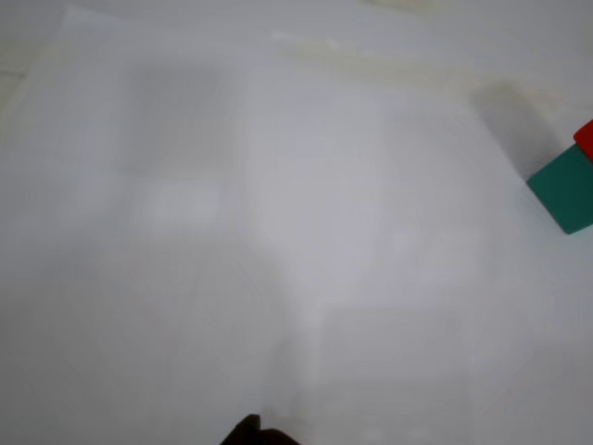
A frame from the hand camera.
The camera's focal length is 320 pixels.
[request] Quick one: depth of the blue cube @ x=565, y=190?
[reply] 20.8 centimeters
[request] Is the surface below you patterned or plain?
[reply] Plain, with faint shadows
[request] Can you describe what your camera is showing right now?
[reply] I see a mostly bare white surface with faint grey shadows, a green block and part of a red one at the right edge, and a dark shape at the bottom edge.
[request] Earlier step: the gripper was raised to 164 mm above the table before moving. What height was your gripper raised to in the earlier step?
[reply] 164 mm
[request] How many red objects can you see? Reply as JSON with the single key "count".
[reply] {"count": 1}
